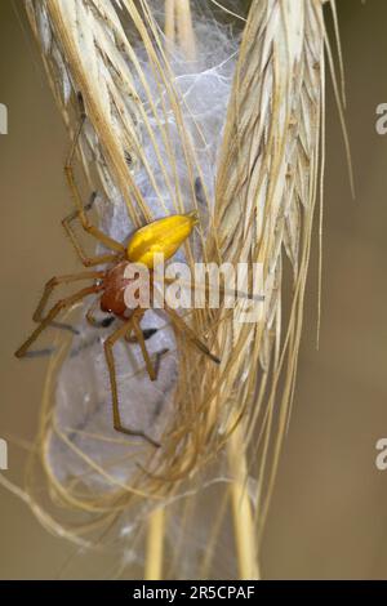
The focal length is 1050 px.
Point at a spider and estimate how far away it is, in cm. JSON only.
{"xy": [116, 285], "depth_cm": 7.2}
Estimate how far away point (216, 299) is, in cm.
6.5
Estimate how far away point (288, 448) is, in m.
0.08
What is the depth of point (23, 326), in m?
0.08
